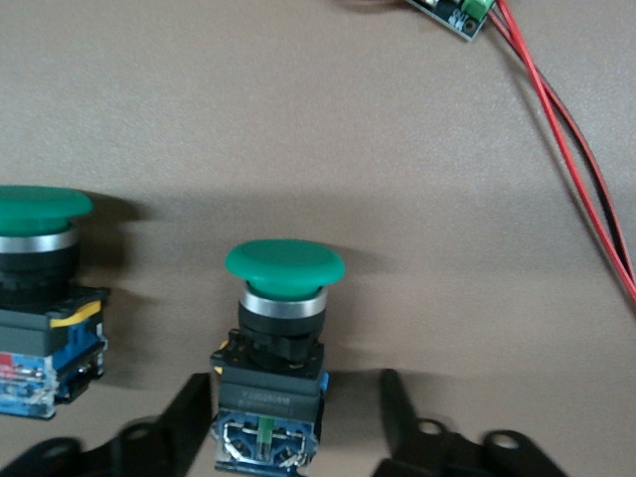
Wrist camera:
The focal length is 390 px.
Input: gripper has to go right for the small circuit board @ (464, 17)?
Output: yep
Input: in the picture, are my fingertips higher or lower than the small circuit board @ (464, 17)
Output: Lower.
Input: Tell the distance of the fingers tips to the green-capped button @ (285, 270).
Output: 7.1 centimetres.
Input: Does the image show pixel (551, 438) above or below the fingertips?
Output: Below.
